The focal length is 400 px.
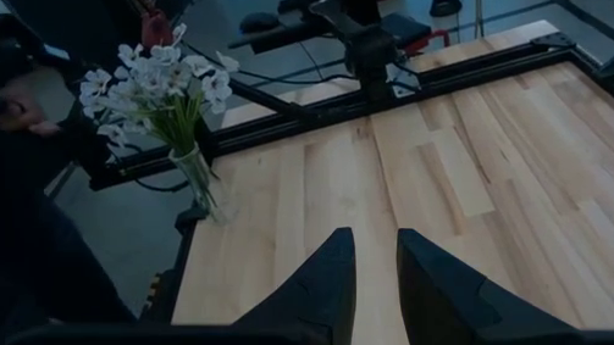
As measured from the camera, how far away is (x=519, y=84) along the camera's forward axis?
0.700 metres

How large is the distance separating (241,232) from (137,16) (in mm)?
383

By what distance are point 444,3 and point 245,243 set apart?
292.2cm

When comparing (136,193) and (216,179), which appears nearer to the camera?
(216,179)

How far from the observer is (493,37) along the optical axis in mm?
832

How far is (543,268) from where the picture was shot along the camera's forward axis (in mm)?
440

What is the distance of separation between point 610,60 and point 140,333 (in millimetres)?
789

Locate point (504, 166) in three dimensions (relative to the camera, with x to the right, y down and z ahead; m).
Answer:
(0.296, -0.009, 0.570)

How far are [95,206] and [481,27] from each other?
272.4 centimetres

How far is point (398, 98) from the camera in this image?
763mm

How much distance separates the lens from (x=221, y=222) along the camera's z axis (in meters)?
0.687

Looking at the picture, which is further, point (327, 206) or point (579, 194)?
point (327, 206)

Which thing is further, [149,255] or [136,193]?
[136,193]

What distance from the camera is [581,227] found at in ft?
1.508

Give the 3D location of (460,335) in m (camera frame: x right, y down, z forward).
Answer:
(0.024, 0.025, 0.059)

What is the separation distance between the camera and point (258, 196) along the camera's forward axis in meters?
0.706

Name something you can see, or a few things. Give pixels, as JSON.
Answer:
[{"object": "glass vase", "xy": [200, 187]}]

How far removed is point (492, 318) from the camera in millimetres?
57
